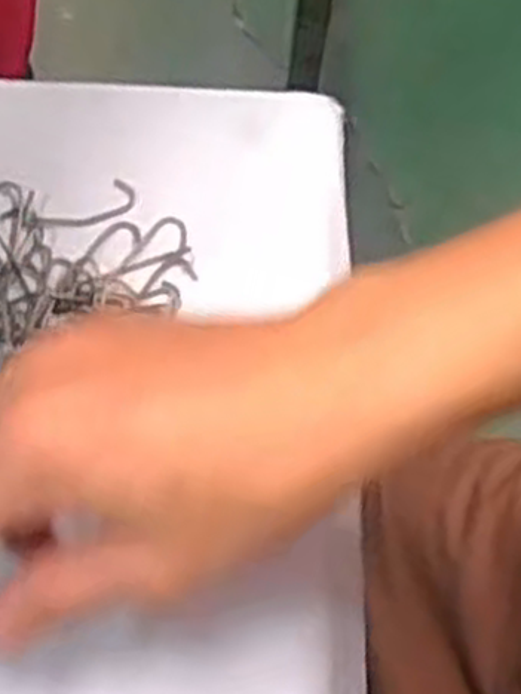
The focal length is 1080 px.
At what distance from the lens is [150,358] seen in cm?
24.5

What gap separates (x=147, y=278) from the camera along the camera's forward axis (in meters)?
0.365

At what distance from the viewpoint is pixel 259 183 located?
1.262 ft

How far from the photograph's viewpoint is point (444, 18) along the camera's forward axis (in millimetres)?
1415

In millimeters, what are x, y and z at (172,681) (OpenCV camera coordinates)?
(-26, 102, 319)

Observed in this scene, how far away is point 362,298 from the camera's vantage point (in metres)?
0.251

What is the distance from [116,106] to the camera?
1.278 ft

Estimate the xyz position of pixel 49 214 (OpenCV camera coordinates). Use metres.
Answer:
(-0.071, -0.044, 0.371)

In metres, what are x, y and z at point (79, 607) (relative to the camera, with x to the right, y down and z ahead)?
(-0.045, 0.065, 0.261)

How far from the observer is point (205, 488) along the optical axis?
23.4cm

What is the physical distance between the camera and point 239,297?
1.202 ft

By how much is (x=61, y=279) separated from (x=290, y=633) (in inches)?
5.44

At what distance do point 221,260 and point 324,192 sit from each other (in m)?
0.043

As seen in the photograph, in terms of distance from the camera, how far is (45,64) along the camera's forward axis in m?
1.309
